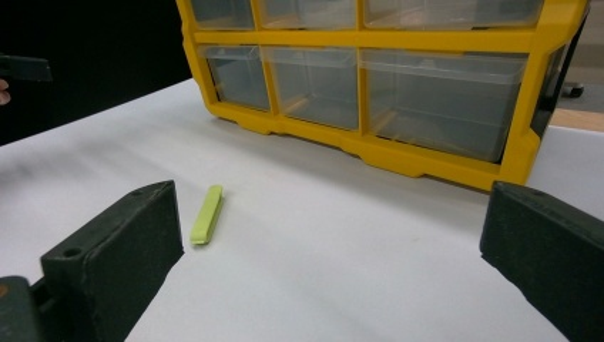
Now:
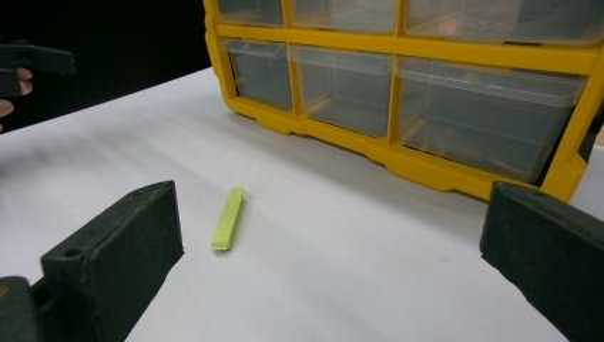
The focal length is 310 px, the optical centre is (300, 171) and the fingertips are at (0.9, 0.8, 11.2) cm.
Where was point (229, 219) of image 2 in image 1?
[207, 214]
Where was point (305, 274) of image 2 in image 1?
[280, 261]
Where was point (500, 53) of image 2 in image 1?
[451, 38]
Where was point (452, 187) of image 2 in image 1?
[423, 172]
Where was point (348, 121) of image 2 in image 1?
[323, 117]
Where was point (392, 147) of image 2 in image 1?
[365, 138]
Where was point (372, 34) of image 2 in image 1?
[337, 31]
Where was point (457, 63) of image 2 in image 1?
[414, 51]
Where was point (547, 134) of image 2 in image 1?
[502, 115]
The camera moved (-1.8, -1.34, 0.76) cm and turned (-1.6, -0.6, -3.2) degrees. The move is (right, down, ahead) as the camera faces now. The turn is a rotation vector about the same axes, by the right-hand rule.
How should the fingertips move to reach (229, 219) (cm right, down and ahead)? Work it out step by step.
Match in image 1: (207, 214)
Lens distortion: small
Corrected for the turn = (207, 214) rotated by (1.6, 0.6, 3.2) degrees = (209, 200)
Disparity in x = 209 − 229 = -20 px
Pixels from centre = 209 − 300 = -91 px
Depth = (focal length × move right − pixels from centre × move ahead) / disparity = (310 × (-1.8) − (-91) × 0.76) / (-20) = (-558 − (-69.16)) / (-20) = -488.84 / (-20) = 24.4 cm
Right of the camera = (x − centre x) × depth / focal length = (229 − 300) × 24.4 / 310 = -5.6 cm
Down from the camera = (y − centre y) × depth / focal length = (219 − 171) × 24.4 / 310 = 3.8 cm
From the fingertips = (right, down, depth) − fingertips = (-5.6, 3.8, 24.4) − (0.9, 0.8, 11.2) = (-6.5, 3.0, 13.2) cm
Would closing now pinch that exact spot? no
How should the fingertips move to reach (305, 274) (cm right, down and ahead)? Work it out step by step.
Match in image 1: (280, 261)
Lens distortion: small
Corrected for the turn = (280, 261) rotated by (1.6, 0.6, 3.2) degrees = (279, 250)
Disparity in x = 279 − 305 = -26 px
Pixels from centre = 279 − 300 = -21 px
Depth = (focal length × move right − pixels from centre × move ahead) / disparity = (310 × (-1.8) − (-21) × 0.76) / (-26) = (-558 − (-15.96)) / (-26) = -542.04 / (-26) = 20.8 cm
Right of the camera = (x − centre x) × depth / focal length = (305 − 300) × 20.8 / 310 = 0.3 cm
Down from the camera = (y − centre y) × depth / focal length = (274 − 171) × 20.8 / 310 = 6.9 cm
From the fingertips = (right, down, depth) − fingertips = (0.3, 6.9, 20.8) − (0.9, 0.8, 11.2) = (-0.6, 6.1, 9.6) cm
Would closing now pinch that exact spot? no
